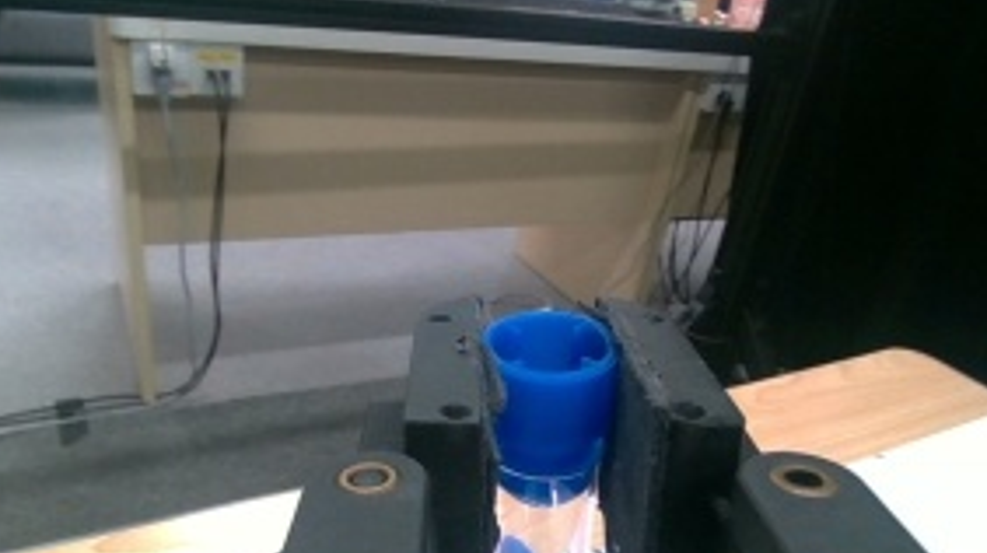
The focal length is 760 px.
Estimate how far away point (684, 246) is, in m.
1.81
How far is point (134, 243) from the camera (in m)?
1.36
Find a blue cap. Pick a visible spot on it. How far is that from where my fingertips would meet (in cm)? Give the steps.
Where the fingertips would meet: pixel (528, 366), depth ≈ 11.2 cm
Blue cap: pixel (551, 344), depth ≈ 10.6 cm
Forward = object depth - fingertip depth = 10.6 - 11.2 = -0.6 cm
Right of the fingertips ≈ 0.3 cm
Down from the fingertips ≈ -0.3 cm
Total distance = √(forward² + right² + down²) = √((-0.6)² + 0.3² + (-0.3)²) = 0.7 cm
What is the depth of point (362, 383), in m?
1.69
